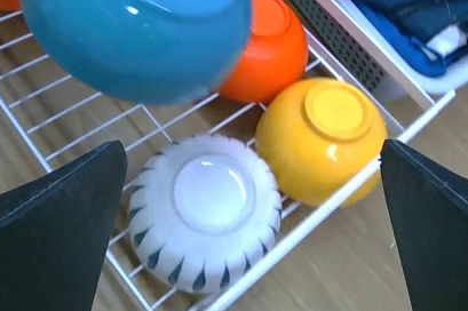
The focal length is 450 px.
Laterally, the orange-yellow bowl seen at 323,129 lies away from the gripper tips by 1.8 inches right.
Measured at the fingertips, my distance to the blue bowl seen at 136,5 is 3.1 inches.
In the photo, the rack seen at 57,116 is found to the left of the gripper.
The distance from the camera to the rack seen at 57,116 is 15.4 inches.
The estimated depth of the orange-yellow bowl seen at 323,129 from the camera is 12.9 inches.
